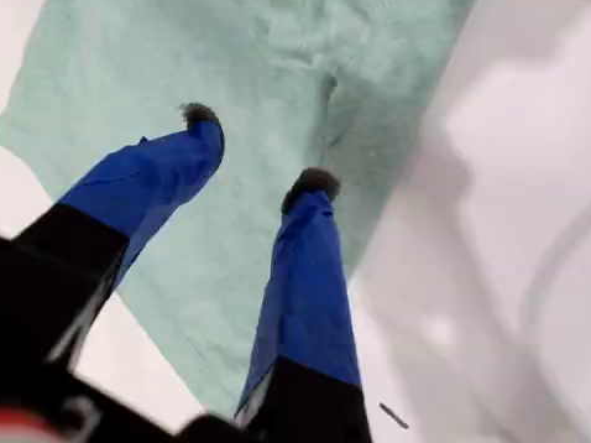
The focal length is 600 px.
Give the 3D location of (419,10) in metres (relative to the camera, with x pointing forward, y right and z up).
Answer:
(0.236, 0.048, 0.081)

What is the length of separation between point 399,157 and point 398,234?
3.4cm

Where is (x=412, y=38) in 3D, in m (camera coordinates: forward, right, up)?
(0.242, 0.046, 0.072)

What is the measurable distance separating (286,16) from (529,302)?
0.514 ft

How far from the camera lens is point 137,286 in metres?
0.37

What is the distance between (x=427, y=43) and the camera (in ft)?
0.79

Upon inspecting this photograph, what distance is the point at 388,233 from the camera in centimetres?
27.1

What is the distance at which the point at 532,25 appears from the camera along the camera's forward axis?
0.730 ft

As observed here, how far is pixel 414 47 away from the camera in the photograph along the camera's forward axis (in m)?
0.24

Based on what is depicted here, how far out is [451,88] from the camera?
0.796ft

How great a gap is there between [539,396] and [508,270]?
0.181 feet

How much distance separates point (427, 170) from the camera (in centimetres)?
25.6

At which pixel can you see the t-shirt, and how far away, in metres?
[265,66], 0.281 metres

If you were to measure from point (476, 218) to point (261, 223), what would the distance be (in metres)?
0.11

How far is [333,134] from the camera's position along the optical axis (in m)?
0.27
